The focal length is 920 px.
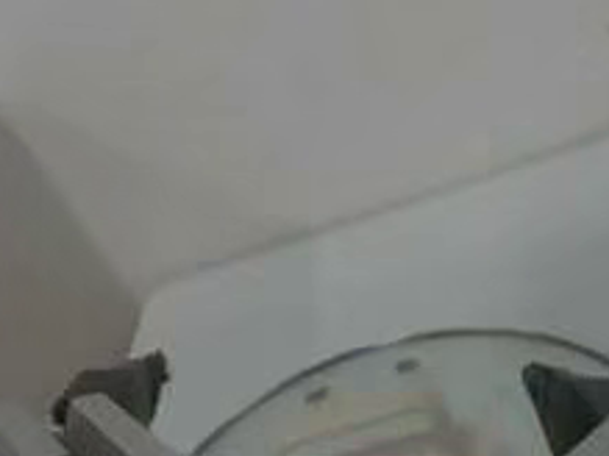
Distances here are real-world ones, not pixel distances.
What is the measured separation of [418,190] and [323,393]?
23.8 centimetres

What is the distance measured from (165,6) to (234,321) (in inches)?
9.33

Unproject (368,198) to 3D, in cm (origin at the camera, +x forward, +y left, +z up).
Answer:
(73.2, -5.1, 2.4)

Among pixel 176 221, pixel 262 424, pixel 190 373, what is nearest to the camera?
pixel 262 424

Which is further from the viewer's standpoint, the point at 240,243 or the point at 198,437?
the point at 240,243

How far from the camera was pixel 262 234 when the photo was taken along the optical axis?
0.747 meters

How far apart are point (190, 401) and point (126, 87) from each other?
9.86 inches

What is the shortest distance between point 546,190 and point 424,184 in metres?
0.103

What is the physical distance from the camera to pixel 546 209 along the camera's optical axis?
0.640m

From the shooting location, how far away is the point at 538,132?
70.6 centimetres

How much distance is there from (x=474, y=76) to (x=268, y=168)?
175mm

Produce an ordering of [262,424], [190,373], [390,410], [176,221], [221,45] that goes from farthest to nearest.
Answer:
[176,221], [221,45], [190,373], [262,424], [390,410]

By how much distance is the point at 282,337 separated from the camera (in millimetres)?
622

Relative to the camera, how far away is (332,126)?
709mm

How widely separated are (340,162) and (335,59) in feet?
0.273

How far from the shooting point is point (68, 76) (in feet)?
2.286

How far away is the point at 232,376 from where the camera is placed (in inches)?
23.76

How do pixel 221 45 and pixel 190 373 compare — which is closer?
pixel 190 373

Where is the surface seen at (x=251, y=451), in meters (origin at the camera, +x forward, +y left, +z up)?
(0.521, 0.029, -0.123)

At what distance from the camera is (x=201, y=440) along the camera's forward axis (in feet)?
1.809

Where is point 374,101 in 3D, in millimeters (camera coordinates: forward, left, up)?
(700, -53, 98)

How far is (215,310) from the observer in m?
0.687

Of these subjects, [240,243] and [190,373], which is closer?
[190,373]
